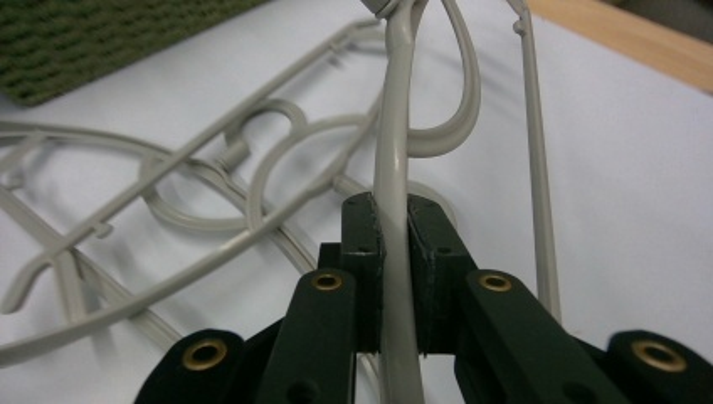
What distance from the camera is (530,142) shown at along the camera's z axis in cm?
26.0

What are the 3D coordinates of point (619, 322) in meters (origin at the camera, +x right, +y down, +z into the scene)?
(0.138, 0.063, 0.190)

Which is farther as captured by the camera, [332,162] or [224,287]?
[332,162]

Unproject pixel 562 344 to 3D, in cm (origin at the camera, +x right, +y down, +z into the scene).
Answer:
(3.1, 2.1, 5.4)

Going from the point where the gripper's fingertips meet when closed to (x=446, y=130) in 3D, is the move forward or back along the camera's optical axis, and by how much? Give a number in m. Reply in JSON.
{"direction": "forward", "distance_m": 0.022}

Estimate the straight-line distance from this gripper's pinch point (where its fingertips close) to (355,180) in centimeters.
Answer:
12.1

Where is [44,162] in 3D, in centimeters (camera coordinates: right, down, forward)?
(-25.1, -3.1, 29.2)

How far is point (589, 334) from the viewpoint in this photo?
188 mm

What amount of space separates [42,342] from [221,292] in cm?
9.6

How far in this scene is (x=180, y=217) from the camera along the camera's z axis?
0.240m

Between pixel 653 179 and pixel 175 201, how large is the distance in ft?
1.056

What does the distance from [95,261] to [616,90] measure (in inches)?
15.51

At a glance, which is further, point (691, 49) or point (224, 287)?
point (691, 49)

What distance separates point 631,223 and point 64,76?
462mm

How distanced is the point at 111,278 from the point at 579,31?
1.426 feet

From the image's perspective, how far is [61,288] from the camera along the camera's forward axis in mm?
201

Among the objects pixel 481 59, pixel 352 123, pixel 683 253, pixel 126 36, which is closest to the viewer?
pixel 683 253

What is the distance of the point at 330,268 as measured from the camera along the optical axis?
0.075 m

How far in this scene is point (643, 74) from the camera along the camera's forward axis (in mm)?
286

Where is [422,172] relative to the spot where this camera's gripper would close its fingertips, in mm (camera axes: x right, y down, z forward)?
(38, -27, 141)

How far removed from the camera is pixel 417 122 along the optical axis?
0.281 meters

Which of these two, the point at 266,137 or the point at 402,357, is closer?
the point at 402,357

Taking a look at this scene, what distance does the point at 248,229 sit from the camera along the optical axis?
0.230 metres

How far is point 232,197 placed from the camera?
24.8 cm

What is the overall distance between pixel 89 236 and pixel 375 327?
252 mm

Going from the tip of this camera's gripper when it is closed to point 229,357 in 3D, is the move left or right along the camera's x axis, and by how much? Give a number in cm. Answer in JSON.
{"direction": "left", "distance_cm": 2.8}

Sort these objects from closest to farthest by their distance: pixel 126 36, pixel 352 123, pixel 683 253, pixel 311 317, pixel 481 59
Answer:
1. pixel 311 317
2. pixel 683 253
3. pixel 352 123
4. pixel 481 59
5. pixel 126 36
